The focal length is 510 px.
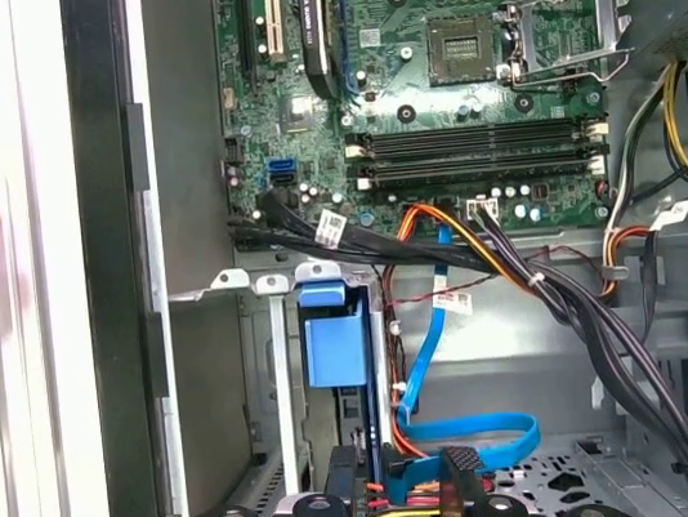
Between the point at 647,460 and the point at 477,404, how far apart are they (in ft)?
0.35

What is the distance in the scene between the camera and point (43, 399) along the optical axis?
1.238ft

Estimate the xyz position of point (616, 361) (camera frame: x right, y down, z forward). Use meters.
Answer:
(0.123, 0.047, 0.223)

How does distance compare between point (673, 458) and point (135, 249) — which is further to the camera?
point (673, 458)

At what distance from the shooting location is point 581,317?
253 millimetres

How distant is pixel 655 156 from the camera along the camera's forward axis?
32.2 centimetres

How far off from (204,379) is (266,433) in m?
0.10

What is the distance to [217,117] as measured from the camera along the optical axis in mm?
335

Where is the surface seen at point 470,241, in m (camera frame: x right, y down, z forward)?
(0.069, -0.009, 0.277)

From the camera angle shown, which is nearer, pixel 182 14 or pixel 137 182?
pixel 137 182

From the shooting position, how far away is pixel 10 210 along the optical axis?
37.8 centimetres

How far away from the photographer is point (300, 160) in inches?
13.30

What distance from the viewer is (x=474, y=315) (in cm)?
34.4

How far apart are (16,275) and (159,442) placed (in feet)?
0.86

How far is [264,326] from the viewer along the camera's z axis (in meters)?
0.35

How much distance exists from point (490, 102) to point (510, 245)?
0.11 metres

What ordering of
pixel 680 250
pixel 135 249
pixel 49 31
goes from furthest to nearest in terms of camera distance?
pixel 49 31 → pixel 680 250 → pixel 135 249

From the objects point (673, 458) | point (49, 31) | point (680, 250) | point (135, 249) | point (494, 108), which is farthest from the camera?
point (49, 31)

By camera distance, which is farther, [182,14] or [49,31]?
[49,31]

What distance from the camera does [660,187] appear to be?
31.9cm

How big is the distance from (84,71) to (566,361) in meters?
0.32

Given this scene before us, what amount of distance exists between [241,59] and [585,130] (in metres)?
0.22

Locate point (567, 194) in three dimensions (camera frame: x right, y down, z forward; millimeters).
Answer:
(143, -41, 321)
